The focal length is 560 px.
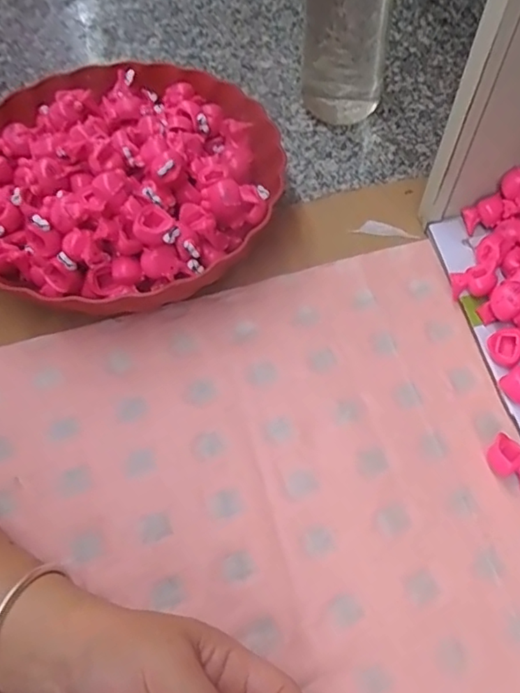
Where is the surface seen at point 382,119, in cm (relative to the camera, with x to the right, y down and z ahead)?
(11.1, -20.3, 50.9)

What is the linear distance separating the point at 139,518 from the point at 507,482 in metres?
0.231

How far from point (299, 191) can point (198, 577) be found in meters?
0.312

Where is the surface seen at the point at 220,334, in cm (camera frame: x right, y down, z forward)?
(-2.7, -0.7, 40.0)

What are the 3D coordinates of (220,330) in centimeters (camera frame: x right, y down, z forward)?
(-2.7, -1.1, 40.2)

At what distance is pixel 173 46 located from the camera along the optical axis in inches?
22.36

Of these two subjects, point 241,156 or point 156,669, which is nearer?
point 156,669

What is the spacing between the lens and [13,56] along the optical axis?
525 mm

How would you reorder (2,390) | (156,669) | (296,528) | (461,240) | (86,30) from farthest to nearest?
(86,30), (461,240), (2,390), (296,528), (156,669)

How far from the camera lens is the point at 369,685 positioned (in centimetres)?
28.9

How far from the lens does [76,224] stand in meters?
0.367

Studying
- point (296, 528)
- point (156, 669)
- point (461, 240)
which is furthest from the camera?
point (461, 240)

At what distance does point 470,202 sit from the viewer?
1.368ft

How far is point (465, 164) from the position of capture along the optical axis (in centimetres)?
38.1

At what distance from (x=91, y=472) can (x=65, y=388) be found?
0.200ft

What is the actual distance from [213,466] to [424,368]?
15.9cm

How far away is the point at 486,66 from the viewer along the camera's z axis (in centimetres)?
31.8

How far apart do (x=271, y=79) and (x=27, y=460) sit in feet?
1.308

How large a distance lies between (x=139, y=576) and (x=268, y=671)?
0.342 ft

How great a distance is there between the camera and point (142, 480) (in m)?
0.351

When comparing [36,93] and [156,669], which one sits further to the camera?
[36,93]

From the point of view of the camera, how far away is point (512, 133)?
0.367 meters

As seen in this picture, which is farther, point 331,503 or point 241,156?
point 241,156
